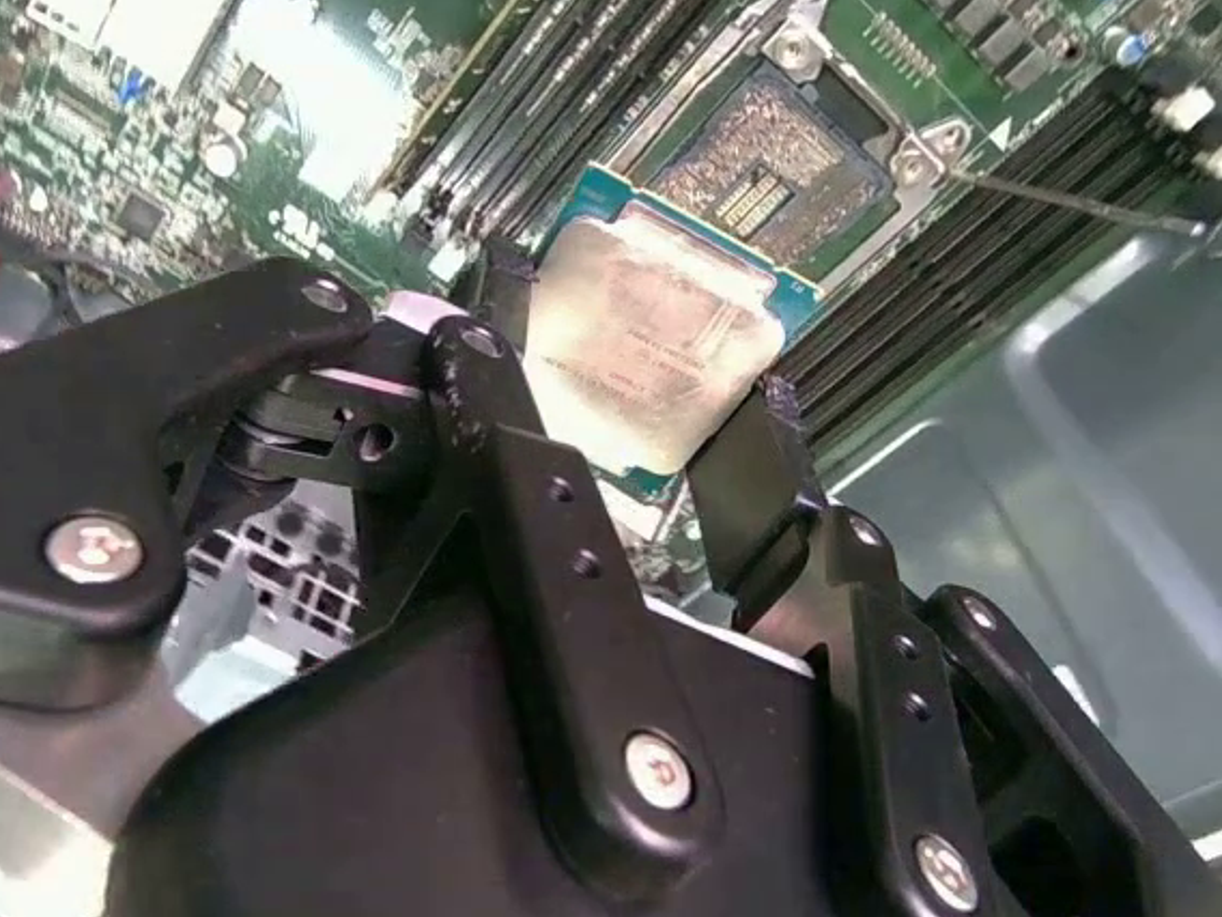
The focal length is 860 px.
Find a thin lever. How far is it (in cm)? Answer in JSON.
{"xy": [1070, 201], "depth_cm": 23.2}
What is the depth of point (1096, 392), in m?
0.229
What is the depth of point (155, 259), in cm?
25.0
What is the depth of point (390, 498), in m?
0.107
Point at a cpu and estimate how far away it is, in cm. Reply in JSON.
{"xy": [650, 334], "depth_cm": 14.2}
